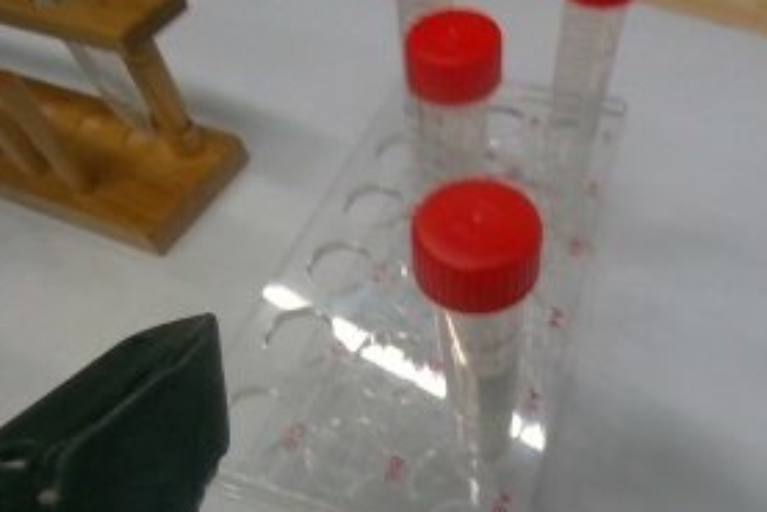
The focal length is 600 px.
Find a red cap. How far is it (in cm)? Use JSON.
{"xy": [474, 222], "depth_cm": 9.3}
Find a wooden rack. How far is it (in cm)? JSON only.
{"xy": [164, 178], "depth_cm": 26.7}
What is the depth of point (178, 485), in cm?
7.3
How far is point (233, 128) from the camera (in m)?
0.31
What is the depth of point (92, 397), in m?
0.06
